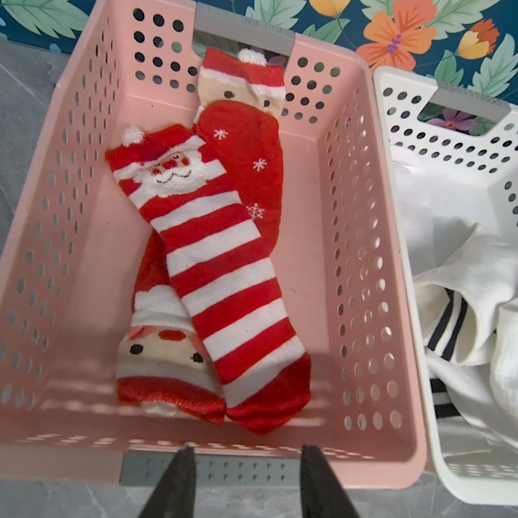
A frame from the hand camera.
Question: Please state the horizontal and vertical adjustment that aligns the gripper's axis with the pink basket at <33, 466>.
Answer: 8.4 cm to the left, then 3.4 cm down

Question: Give the depth of the pink basket at <33, 466> relative to the camera.
Answer: about 13.1 cm

